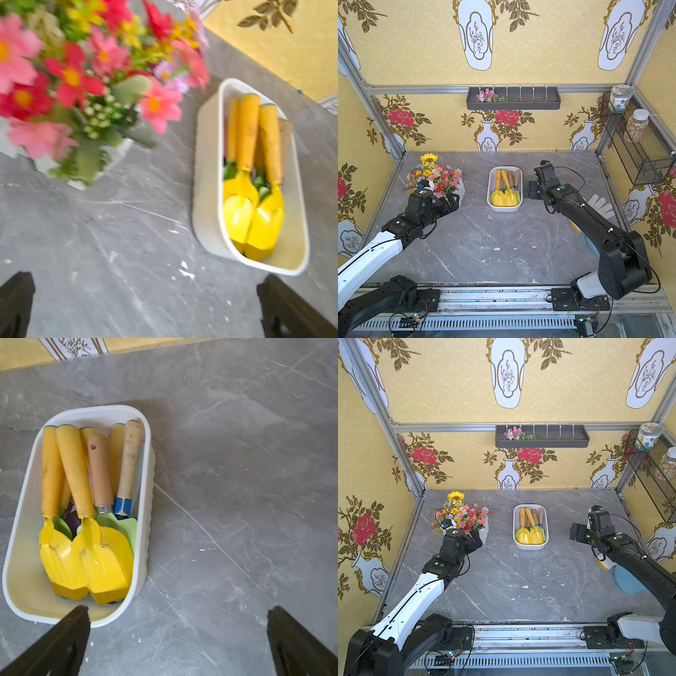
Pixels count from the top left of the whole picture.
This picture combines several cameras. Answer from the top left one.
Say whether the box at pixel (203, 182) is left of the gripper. no
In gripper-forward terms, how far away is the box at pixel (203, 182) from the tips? approx. 19.5 cm
